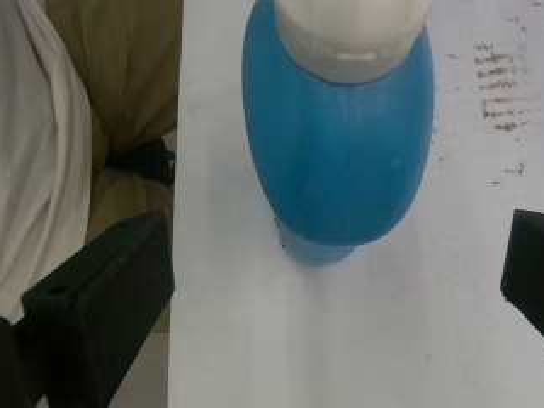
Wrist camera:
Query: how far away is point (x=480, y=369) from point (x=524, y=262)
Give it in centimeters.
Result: 18.7
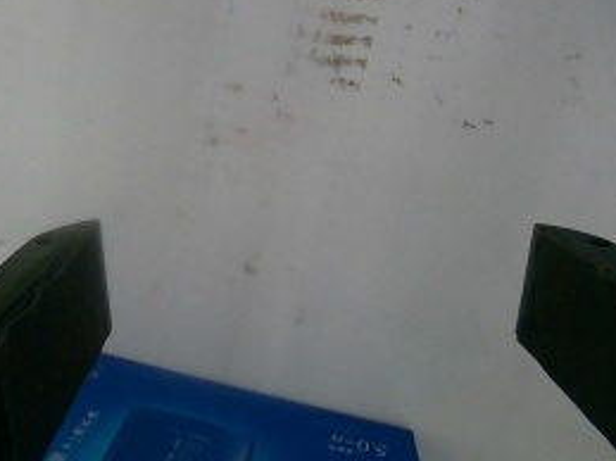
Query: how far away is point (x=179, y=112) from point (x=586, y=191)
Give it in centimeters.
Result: 22.2
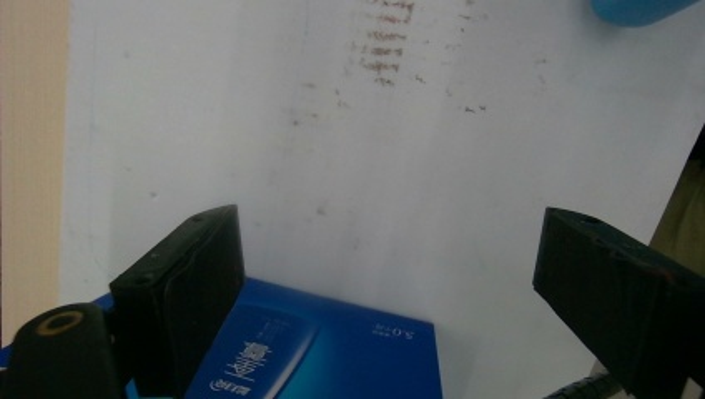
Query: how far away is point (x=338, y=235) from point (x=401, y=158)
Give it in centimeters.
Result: 8.4
